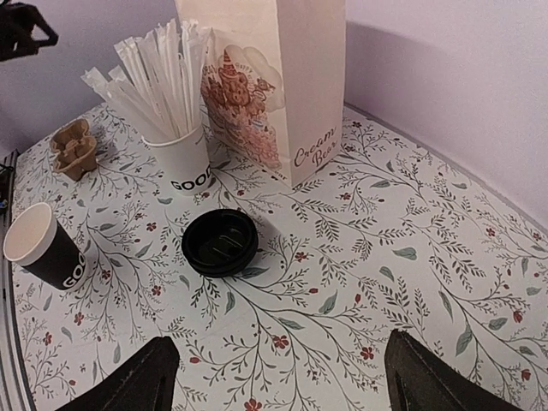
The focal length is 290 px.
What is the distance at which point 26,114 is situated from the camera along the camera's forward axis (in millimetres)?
606

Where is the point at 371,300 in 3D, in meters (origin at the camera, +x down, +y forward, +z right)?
(0.106, 0.299, 0.106)

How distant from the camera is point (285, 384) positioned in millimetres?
250

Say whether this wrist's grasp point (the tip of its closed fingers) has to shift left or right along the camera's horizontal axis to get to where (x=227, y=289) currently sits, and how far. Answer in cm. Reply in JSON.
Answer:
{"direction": "left", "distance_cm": 5.7}

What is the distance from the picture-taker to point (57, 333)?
28.7cm

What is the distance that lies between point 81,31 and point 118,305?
29.59 inches

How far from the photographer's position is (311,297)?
309mm

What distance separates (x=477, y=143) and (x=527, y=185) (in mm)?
109

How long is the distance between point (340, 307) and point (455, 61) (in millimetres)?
385

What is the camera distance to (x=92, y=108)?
747 millimetres

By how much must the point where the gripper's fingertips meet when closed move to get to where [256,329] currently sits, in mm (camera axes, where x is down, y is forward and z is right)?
(81, 198, -21)

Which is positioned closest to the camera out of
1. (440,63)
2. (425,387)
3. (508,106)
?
(425,387)

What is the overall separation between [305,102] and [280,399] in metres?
0.325

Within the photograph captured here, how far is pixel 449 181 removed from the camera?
15.79 inches

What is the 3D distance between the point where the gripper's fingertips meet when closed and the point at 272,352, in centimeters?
20.5

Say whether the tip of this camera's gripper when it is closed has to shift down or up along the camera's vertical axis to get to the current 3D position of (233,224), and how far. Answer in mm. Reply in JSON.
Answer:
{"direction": "up", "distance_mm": 26}

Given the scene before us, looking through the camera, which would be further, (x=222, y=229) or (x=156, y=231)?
(x=156, y=231)

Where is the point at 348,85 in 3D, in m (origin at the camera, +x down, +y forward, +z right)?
(-0.242, 0.551, 0.151)

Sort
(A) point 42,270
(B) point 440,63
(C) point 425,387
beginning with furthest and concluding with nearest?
(B) point 440,63, (A) point 42,270, (C) point 425,387

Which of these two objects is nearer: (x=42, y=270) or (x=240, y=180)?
(x=42, y=270)

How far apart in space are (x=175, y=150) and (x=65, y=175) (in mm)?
353

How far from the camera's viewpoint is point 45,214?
29.3 centimetres

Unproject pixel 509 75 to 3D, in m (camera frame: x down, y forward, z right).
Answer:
(-0.176, 0.284, 0.323)

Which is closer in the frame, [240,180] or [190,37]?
[190,37]

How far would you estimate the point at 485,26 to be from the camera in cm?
27.4

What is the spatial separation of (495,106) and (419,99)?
137mm

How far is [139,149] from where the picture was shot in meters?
0.527
